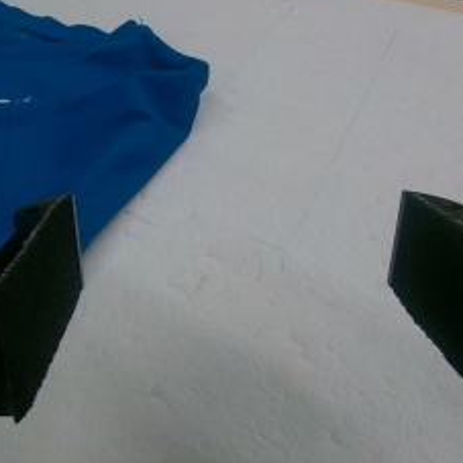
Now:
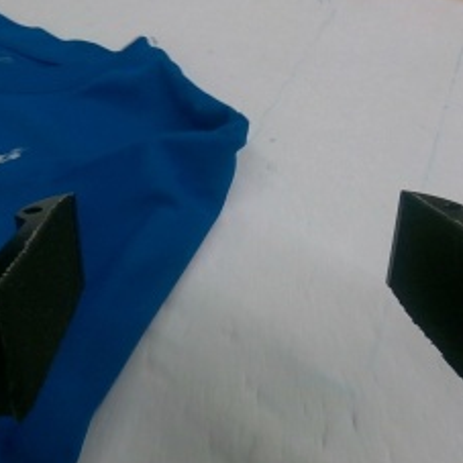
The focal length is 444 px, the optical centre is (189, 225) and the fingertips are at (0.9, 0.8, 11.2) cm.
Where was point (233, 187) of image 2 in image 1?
[198, 119]
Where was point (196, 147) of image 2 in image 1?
[166, 81]
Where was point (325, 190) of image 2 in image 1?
[273, 124]
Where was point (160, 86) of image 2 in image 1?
[142, 49]
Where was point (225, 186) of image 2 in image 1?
[190, 116]
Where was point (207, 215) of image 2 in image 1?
[174, 133]
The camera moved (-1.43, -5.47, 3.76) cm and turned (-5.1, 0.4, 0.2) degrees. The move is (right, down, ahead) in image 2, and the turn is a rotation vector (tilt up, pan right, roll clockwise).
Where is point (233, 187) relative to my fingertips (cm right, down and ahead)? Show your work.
Match in image 1: (198, 119)
Lens distortion: small
Corrected for the turn = (198, 119) rotated by (5.1, -0.4, -0.2) degrees = (195, 76)
Disparity in y = 76 - 187 = -111 px
Pixels from centre = 76 - 225 = -149 px
Depth = (focal length * move down - pixels from centre * move ahead) / disparity = (444 * (-5.47) - (-149) * 3.76) / (-111) = (-2428.68 - (-560.24)) / (-111) = -1868.44 / (-111) = 16.8 cm
Right of the camera = (x - centre x) * depth / focal length = (233 - 189) * 16.8 / 444 = 1.7 cm
Down from the camera = (y - centre y) * depth / focal length = (187 - 225) * 16.8 / 444 = -1.4 cm
Offset = (right, down, depth) - fingertips = (1.7, -1.4, 16.8) - (0.9, 0.8, 11.2) = (0.8, -2.2, 5.6) cm
Between the fingers? no
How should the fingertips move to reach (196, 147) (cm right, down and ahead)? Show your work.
Match in image 1: (166, 81)
Lens distortion: small
Corrected for the turn = (166, 81) rotated by (5.1, -0.4, -0.2) degrees = (161, 36)
Disparity in y = 36 - 147 = -111 px
Pixels from centre = 36 - 225 = -189 px
Depth = (focal length * move down - pixels from centre * move ahead) / disparity = (444 * (-5.47) - (-189) * 3.76) / (-111) = (-2428.68 - (-710.64)) / (-111) = -1718.04 / (-111) = 15.5 cm
Right of the camera = (x - centre x) * depth / focal length = (196 - 189) * 15.5 / 444 = 0.2 cm
Down from the camera = (y - centre y) * depth / focal length = (147 - 225) * 15.5 / 444 = -2.7 cm
Offset = (right, down, depth) - fingertips = (0.2, -2.7, 15.5) - (0.9, 0.8, 11.2) = (-0.7, -3.5, 4.3) cm
Between the fingers? no
